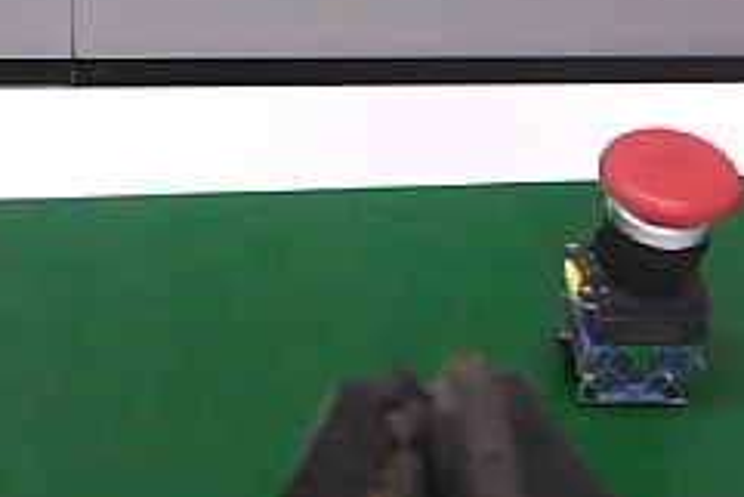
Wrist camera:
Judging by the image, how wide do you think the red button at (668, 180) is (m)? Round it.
0.04 m
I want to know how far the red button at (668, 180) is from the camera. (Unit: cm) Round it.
39 cm
